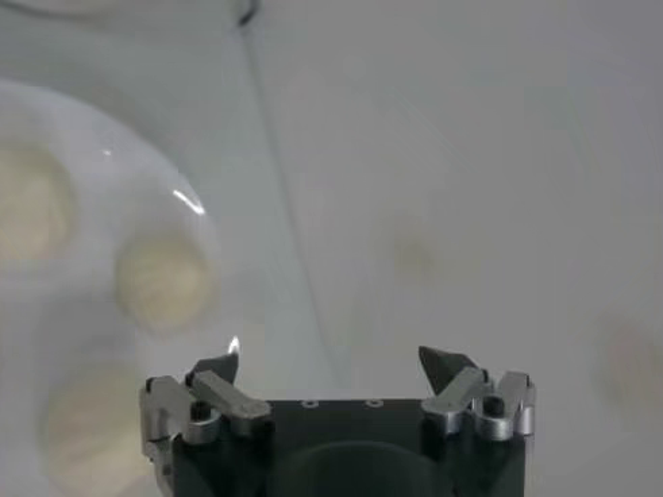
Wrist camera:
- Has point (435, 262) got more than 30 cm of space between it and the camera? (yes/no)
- Yes
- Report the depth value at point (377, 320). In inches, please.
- 21 in
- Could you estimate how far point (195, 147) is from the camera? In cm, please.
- 49 cm
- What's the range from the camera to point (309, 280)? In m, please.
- 0.58 m
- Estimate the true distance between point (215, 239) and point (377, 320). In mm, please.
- 217 mm
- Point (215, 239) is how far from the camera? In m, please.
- 0.47 m
